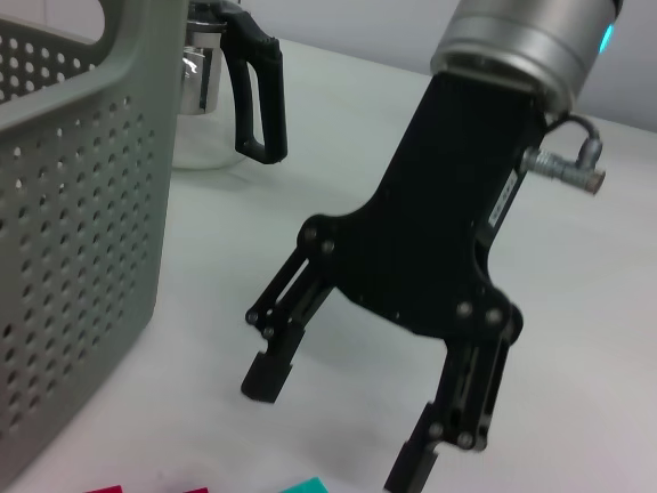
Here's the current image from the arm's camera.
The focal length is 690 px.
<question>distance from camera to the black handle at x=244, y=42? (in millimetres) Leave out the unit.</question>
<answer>481</answer>
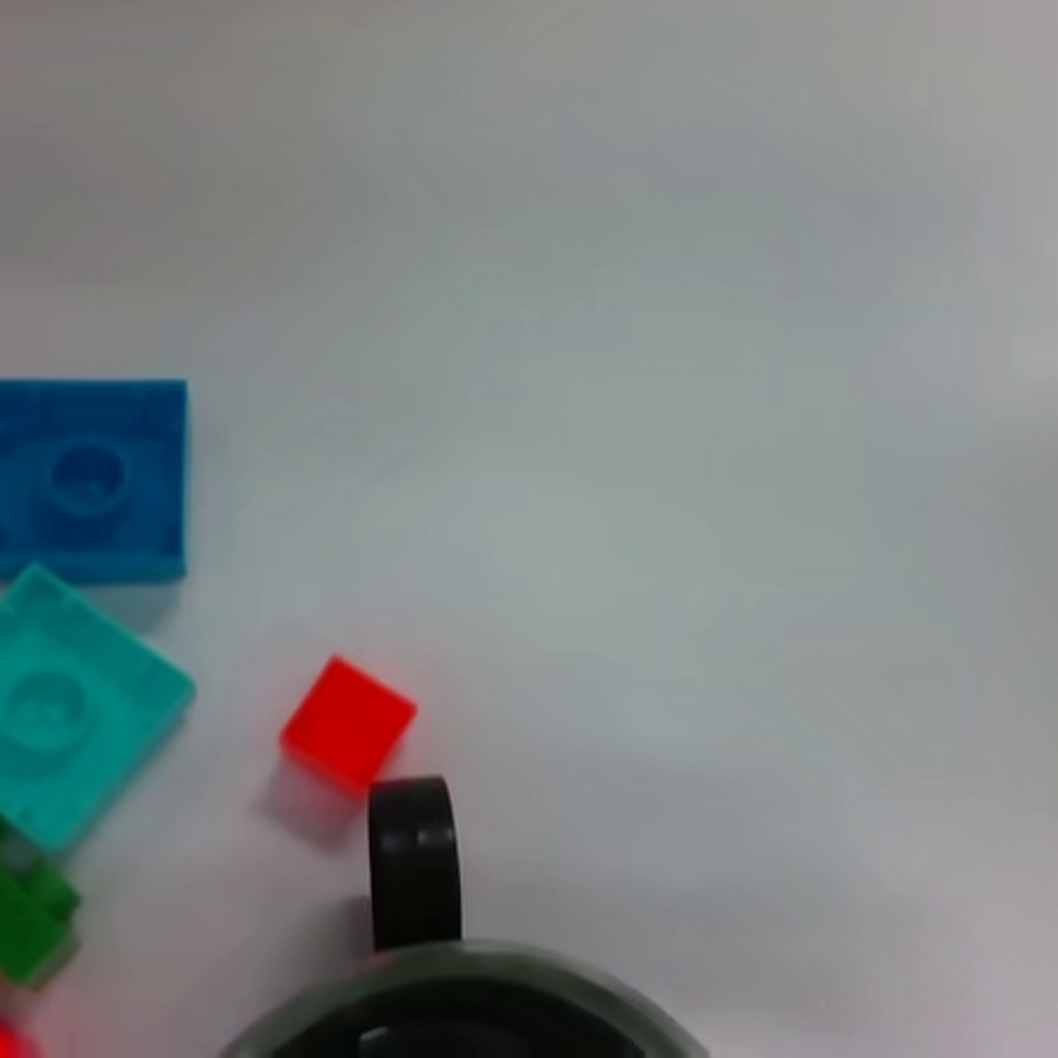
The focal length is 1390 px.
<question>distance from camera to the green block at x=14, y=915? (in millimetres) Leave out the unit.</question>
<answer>192</answer>
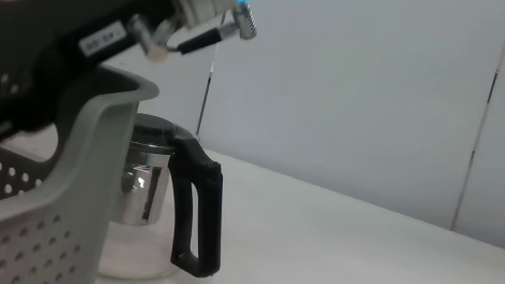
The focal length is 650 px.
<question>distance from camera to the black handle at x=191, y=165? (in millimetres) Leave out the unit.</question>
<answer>508</answer>
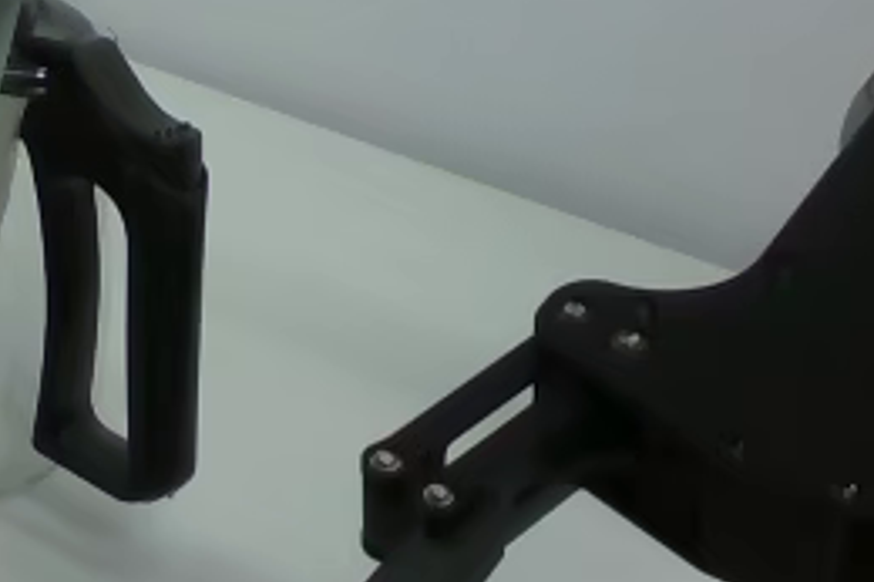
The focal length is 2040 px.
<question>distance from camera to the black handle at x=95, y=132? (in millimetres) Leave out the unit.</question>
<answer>461</answer>
